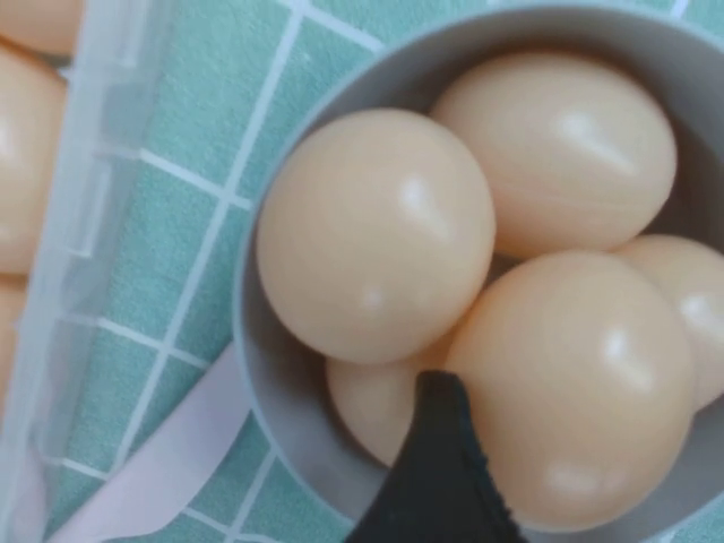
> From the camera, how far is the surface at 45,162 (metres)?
It's roughly 0.142 m from the lens.
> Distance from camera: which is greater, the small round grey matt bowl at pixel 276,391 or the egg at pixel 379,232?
The farther one is the small round grey matt bowl.
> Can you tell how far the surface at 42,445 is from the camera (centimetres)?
Looks like 15.8 cm.
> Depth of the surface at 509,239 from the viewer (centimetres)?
I'd estimate 14.1 cm.
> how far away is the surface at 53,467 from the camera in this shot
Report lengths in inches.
It's about 7.4 in away.
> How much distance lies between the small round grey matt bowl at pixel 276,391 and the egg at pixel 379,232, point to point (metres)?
About 0.056 m, straight-line.
